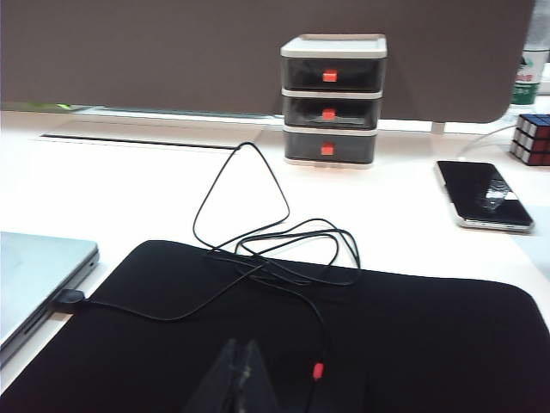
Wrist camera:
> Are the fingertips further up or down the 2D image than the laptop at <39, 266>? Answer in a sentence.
In the 2D image, the fingertips appear further down.
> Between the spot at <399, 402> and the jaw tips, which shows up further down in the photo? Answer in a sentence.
In the photo, the spot at <399, 402> appears further down.
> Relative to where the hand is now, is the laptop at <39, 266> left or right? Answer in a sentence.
To reach the laptop at <39, 266>, the hand has to go left.
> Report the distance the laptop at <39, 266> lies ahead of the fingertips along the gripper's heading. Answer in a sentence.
The axial distance from the jaws to the laptop at <39, 266> is 0.193 m.
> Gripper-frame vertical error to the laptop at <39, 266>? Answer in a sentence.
For the arm to point straight at the laptop at <39, 266>, its up/down shift in the tool frame is 0.139 m down.
